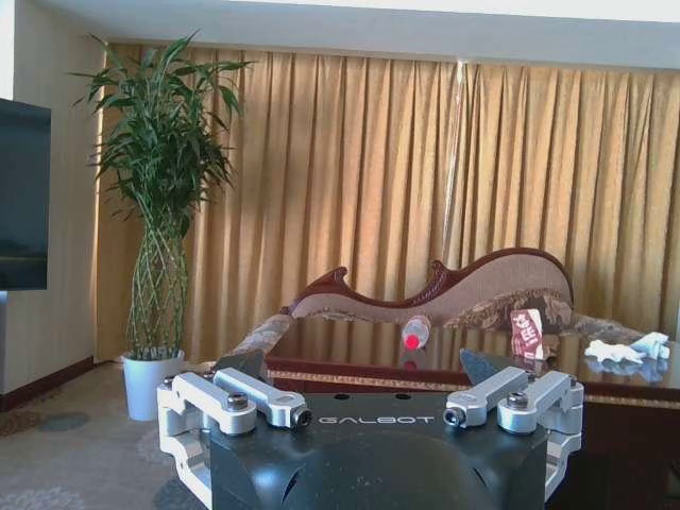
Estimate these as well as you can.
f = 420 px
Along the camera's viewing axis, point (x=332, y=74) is 117 inches out.
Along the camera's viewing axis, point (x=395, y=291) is 119 inches out.
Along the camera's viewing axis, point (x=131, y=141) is 86 inches out.
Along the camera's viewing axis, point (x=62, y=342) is 108 inches out.
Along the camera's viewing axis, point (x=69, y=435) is 82 inches out.
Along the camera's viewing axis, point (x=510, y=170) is 118 inches out.
